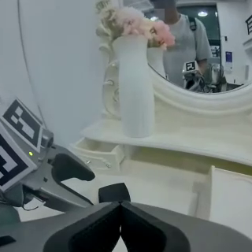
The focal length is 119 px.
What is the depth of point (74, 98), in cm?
54.7
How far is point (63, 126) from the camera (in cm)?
73.2
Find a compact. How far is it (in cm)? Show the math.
Pixel: (113, 192)
Opposite edges: (98, 193), (128, 193)
Size in pixels = 128 - 98 = 30 px
Physical size ~ 6.6 cm
Distance = focal length * physical size / size in pixels = 119 * 6.6 / 30 = 26.2 cm
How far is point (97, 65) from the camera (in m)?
0.39
